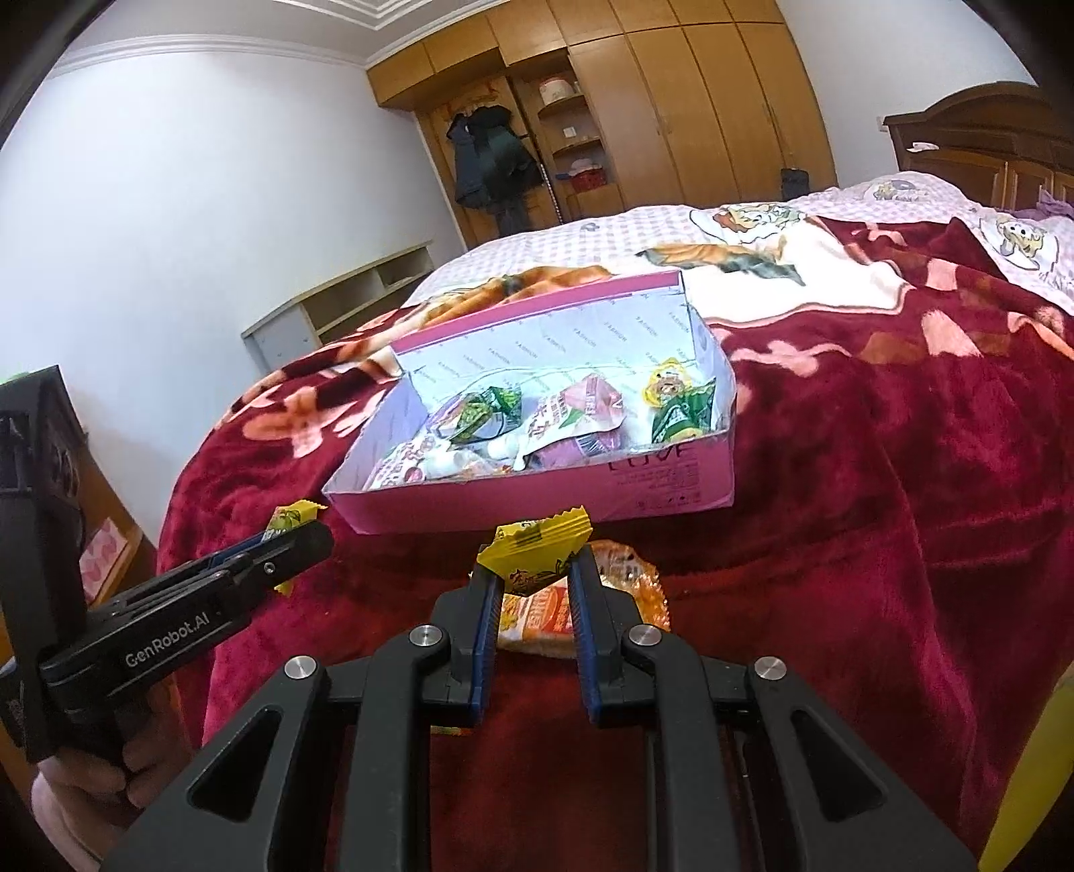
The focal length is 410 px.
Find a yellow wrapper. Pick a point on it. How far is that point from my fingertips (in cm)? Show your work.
Where the fingertips would meet: pixel (541, 564), depth ≈ 12.9 cm
Yellow wrapper: pixel (527, 555), depth ≈ 10.2 cm
Ahead = object depth - fingertip depth = 10.2 - 12.9 = -2.7 cm
Right of the fingertips ≈ -0.4 cm
Down from the fingertips ≈ -1.0 cm
Straight-line distance = √(ahead² + right² + down²) = √((-2.7)² + (-0.4)² + (-1.0)²) = 2.9 cm
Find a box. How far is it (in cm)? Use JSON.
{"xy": [631, 322], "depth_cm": 31.7}
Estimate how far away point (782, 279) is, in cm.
46.5
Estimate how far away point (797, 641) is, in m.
0.133
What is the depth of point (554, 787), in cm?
12.8
